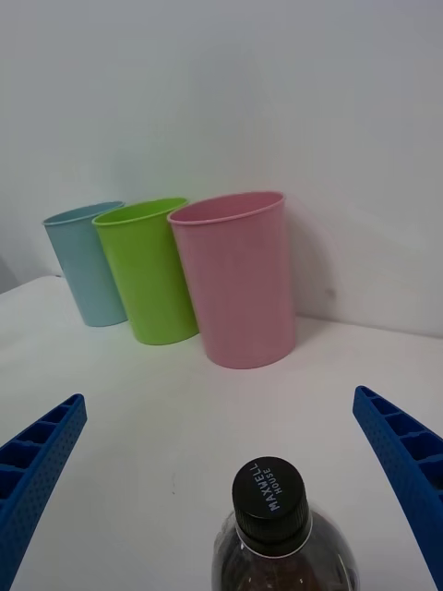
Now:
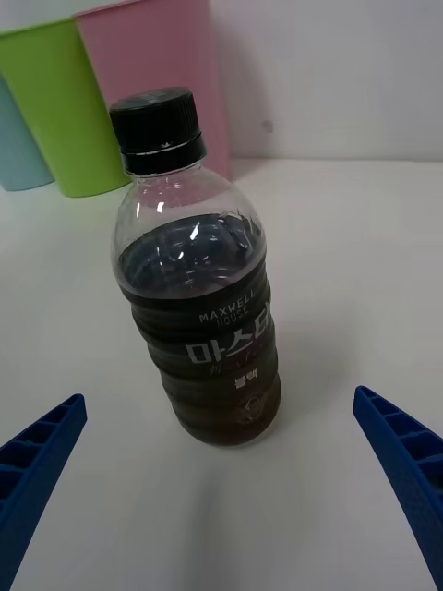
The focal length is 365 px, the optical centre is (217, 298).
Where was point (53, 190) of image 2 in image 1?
[126, 330]
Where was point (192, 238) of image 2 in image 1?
out of view
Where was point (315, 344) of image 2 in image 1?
out of view
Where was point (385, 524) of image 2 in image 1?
out of view
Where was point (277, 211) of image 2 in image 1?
[343, 395]
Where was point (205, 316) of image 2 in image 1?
out of view
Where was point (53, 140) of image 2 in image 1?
[136, 299]
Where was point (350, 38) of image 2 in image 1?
[412, 236]
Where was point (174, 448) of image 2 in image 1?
out of view
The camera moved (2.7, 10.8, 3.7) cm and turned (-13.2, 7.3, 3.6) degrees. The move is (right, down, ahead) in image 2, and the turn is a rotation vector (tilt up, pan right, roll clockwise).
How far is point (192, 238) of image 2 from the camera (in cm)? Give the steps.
Same point in image 1: out of view, so can't triangulate
Estimated depth ≈ 13.8 cm
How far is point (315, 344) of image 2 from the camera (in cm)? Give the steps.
Same point in image 1: out of view, so can't triangulate
Estimated depth ≈ 26.4 cm
